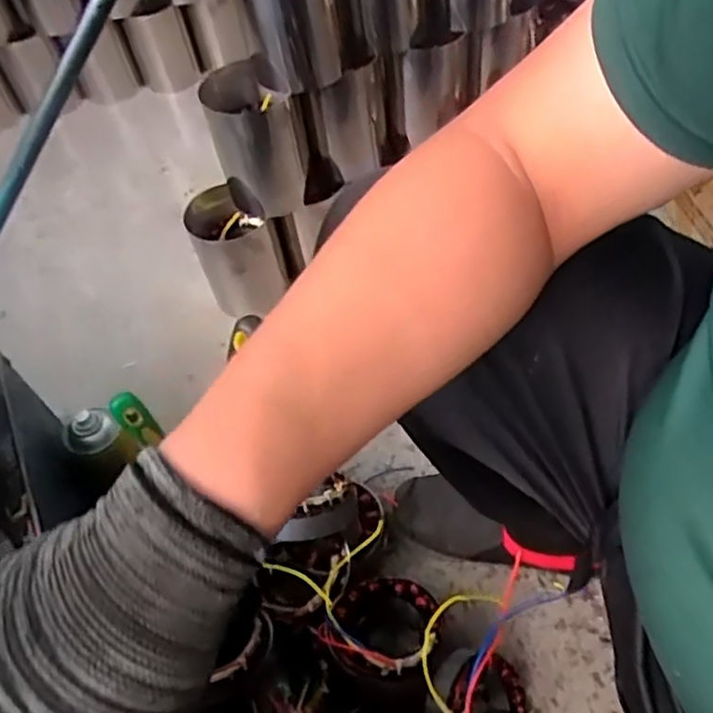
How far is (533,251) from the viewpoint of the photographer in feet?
1.11

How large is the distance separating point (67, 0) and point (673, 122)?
134.5cm

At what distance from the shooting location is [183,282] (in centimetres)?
118.4

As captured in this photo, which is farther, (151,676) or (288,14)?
(288,14)

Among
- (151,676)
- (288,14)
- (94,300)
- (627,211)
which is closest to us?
(151,676)

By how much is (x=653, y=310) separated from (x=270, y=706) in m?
0.49

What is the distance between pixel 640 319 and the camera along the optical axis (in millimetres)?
423

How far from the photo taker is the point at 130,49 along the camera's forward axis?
4.355 ft

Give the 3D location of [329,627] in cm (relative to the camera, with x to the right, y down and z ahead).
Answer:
(-2.4, 25.7, 66.5)

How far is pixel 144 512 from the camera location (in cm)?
27.0

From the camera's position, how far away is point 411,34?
3.075ft

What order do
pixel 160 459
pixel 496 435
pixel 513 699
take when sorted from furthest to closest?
pixel 513 699 → pixel 496 435 → pixel 160 459

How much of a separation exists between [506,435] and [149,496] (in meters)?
0.27

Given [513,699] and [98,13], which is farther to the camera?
[513,699]

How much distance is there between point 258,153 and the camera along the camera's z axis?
93.3cm

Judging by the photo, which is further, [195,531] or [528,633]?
[528,633]

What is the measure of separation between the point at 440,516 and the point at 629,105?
564 millimetres

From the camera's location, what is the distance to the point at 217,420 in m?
0.29

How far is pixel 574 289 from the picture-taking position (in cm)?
41.1

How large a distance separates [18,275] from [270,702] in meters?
0.81

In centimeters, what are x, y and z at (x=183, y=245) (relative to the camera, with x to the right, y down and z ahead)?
(-29.6, -19.0, 123.8)

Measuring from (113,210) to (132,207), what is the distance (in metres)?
0.04

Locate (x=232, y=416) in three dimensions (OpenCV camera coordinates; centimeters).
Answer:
(-4.9, 2.4, 28.8)
